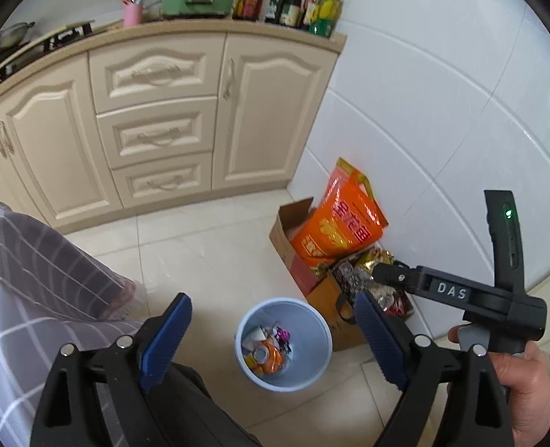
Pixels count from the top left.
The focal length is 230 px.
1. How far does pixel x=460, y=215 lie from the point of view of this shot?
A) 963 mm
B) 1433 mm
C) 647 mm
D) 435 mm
D
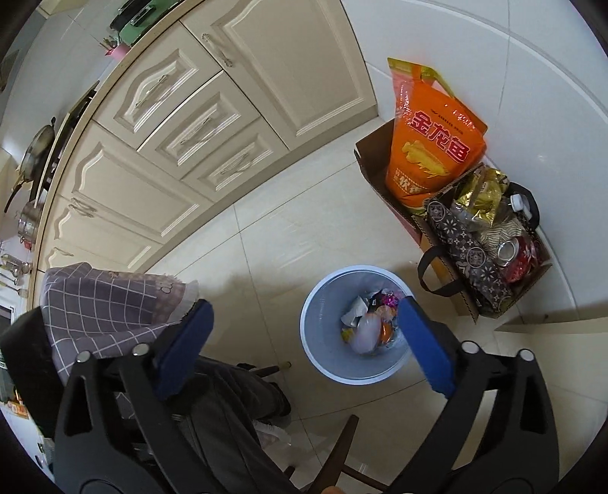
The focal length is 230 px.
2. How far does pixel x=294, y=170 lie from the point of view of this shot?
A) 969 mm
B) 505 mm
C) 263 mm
A
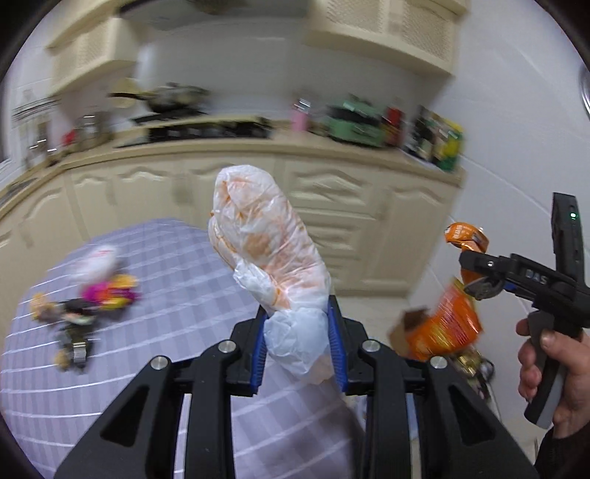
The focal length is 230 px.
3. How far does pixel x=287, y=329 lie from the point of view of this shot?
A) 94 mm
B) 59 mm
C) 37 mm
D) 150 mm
A
